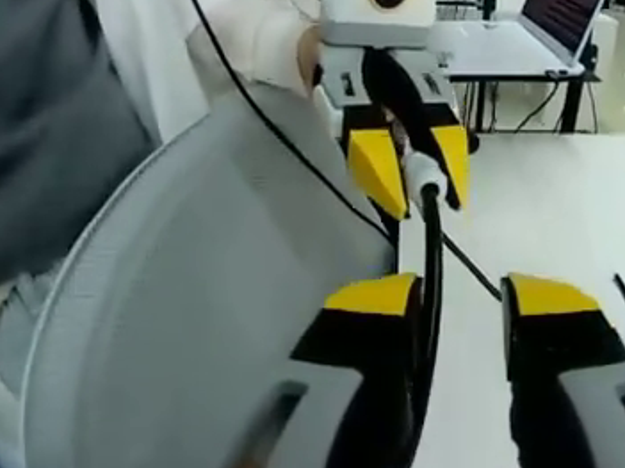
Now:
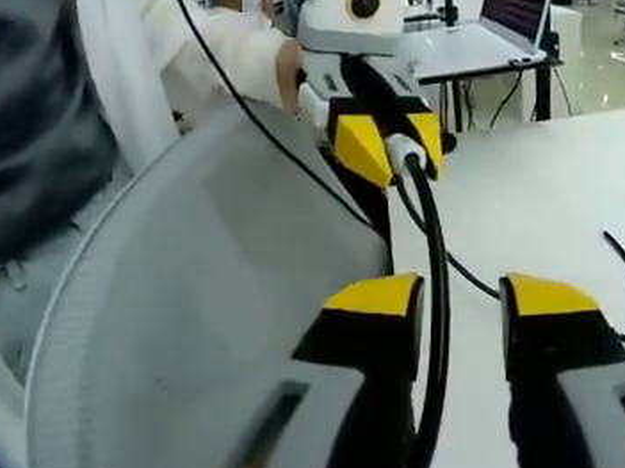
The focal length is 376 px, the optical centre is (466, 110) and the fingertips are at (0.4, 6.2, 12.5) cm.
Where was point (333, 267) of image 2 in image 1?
[336, 270]
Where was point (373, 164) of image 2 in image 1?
[384, 192]
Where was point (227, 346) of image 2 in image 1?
[221, 351]
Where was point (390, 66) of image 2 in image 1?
[418, 62]
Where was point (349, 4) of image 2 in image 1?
out of view
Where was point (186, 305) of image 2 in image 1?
[184, 308]
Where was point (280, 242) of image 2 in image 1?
[286, 245]
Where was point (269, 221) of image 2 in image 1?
[278, 221]
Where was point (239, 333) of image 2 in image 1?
[235, 339]
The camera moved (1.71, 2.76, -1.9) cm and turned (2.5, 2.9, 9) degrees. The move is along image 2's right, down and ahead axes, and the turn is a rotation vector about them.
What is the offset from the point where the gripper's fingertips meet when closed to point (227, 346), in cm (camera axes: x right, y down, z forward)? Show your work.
In image 1: (221, 351)
Lens distortion: too large to triangulate
Depth by eye ≈ 16.7 cm
Right of the camera ≈ -15.3 cm
Down from the camera ≈ 15.0 cm
Offset = (right, down, depth) − fingertips = (-15.3, 15.0, 16.7) − (0.4, 6.2, 12.5) = (-15.7, 8.8, 4.2) cm
Between the fingers? no
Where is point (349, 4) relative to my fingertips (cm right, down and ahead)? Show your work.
In image 1: out of view, so can't triangulate
Depth by eye ≈ 25.4 cm
Right of the camera ≈ -8.4 cm
Down from the camera ≈ -7.6 cm
Offset = (right, down, depth) − fingertips = (-8.4, -7.6, 25.4) − (0.4, 6.2, 12.5) = (-8.8, -13.8, 12.9) cm
Between the fingers? no
